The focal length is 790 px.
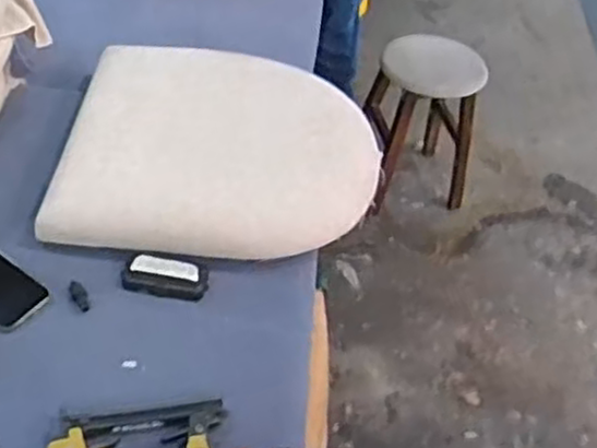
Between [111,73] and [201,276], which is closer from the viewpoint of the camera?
[201,276]

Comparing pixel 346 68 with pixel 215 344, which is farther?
pixel 346 68

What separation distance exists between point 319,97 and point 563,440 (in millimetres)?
1029

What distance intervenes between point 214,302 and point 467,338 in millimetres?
1199

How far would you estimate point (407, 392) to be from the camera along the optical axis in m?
1.872

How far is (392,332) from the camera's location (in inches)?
79.03

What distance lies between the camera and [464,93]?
7.026 feet

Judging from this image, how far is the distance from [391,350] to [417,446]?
0.836 feet

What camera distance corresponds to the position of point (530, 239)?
7.285 ft

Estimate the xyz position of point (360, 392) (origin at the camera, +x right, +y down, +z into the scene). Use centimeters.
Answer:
(13.2, 37.7, 186.3)

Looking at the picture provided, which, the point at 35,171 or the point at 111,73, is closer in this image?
the point at 35,171

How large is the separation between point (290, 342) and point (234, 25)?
0.876 meters

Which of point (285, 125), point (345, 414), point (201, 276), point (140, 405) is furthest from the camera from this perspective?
point (345, 414)

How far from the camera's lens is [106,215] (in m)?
1.025

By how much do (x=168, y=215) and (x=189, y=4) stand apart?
818 millimetres

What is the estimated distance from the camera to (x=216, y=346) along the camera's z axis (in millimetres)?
963

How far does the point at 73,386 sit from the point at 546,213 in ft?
5.923

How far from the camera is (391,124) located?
90.84 inches

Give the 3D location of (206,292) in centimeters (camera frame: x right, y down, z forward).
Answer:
(-12.1, 8.5, 101.7)

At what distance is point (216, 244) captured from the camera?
1033mm

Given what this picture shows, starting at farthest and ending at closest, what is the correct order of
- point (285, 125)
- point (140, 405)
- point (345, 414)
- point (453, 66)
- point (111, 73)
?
point (453, 66), point (345, 414), point (111, 73), point (285, 125), point (140, 405)

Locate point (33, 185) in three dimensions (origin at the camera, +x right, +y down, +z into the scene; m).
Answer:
(-0.380, -0.056, 1.095)

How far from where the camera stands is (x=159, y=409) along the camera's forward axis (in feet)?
2.908
